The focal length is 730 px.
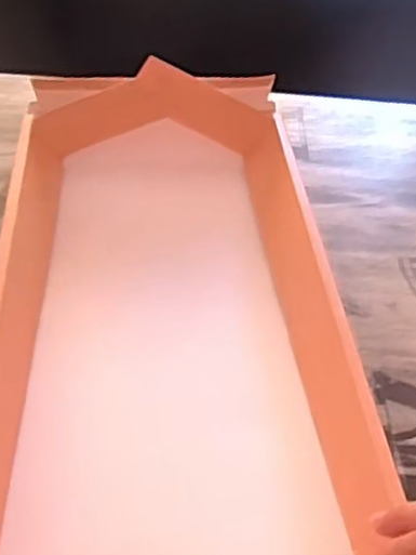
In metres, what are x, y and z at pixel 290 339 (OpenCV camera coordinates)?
(0.071, 0.051, 0.633)

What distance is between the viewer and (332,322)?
1.878 ft

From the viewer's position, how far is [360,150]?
0.845 metres

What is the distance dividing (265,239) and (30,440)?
283 mm

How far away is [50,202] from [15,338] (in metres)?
0.178

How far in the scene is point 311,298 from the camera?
60.4 centimetres

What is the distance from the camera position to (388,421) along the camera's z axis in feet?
1.937

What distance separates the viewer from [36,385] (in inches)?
23.07

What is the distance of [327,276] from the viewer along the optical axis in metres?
0.602

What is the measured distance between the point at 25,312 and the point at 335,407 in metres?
0.262

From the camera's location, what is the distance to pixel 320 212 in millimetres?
760

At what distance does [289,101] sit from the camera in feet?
3.002

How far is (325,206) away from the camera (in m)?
0.769

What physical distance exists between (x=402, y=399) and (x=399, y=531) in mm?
183

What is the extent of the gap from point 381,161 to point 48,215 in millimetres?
384

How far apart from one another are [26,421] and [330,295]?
0.252 metres

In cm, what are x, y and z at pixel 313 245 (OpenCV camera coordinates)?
(9.2, -2.9, 62.9)

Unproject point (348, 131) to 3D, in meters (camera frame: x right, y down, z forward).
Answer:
(0.172, -0.179, 0.880)
